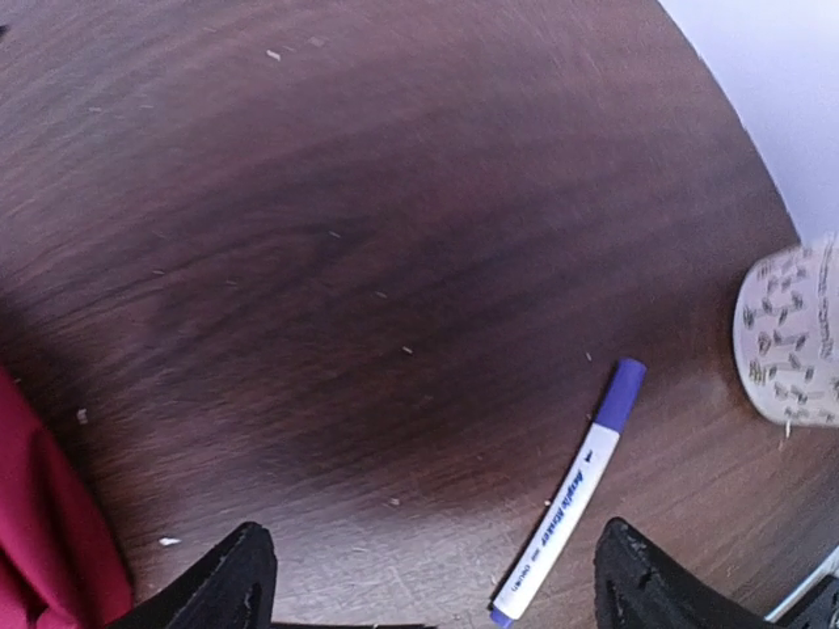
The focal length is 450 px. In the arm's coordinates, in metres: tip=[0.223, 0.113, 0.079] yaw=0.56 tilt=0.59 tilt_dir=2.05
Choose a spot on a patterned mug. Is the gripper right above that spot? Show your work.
Patterned mug: pixel (788, 302)
Going straight down, the gripper lands at: (422, 485)
Offset right in the picture: about 0.152 m
Offset up in the picture: about 0.064 m
Picture right, in the arm's axes = (cos(yaw), sin(yaw)) = (cos(0.56), sin(0.56)) = (0.847, 0.531)
Picture up, in the arm's axes = (-sin(yaw), cos(yaw)) = (-0.531, 0.847)
Move = offset right * picture right + offset up * picture up = 0.152 * (0.847, 0.531) + 0.064 * (-0.531, 0.847) = (0.095, 0.135) m
Target = tip + move = (0.223, 0.113) + (0.095, 0.135) = (0.318, 0.248) m
Length of the move = sqrt(0.095^2 + 0.135^2) = 0.165 m
Lined up (within 0.02 m)? 0.165 >= 0.02, so no
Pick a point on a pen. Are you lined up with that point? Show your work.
Pen: pixel (548, 540)
Going straight down, the gripper lands at: (422, 485)
Offset right in the picture: about 0.048 m
Offset up in the picture: about -0.024 m
Picture right, in the arm's axes = (cos(yaw), sin(yaw)) = (cos(0.56), sin(0.56)) = (0.847, 0.531)
Picture up, in the arm's axes = (-sin(yaw), cos(yaw)) = (-0.531, 0.847)
Move = offset right * picture right + offset up * picture up = 0.048 * (0.847, 0.531) + (-0.024) * (-0.531, 0.847) = (0.053, 0.005) m
Target = tip + move = (0.223, 0.113) + (0.053, 0.005) = (0.276, 0.118) m
Length of the move = sqrt(0.053^2 + 0.005^2) = 0.053 m
Lined up (within 0.02 m)? 0.053 >= 0.02, so no
